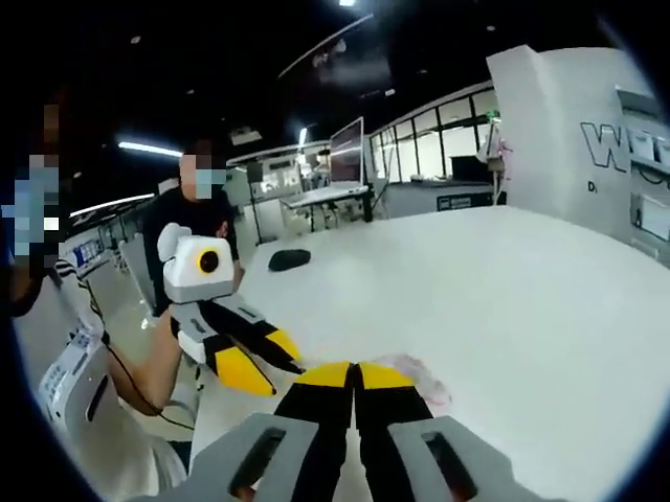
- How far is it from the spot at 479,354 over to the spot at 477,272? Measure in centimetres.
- It comes to 21.0 centimetres.
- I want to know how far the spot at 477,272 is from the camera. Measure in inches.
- Its depth is about 14.1 inches.
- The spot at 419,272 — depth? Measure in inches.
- Maybe 15.5 inches.
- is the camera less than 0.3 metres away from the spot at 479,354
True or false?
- True.
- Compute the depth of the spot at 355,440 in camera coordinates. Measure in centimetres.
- Around 13.0 centimetres.
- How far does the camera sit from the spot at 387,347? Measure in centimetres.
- I'd estimate 23.0 centimetres.
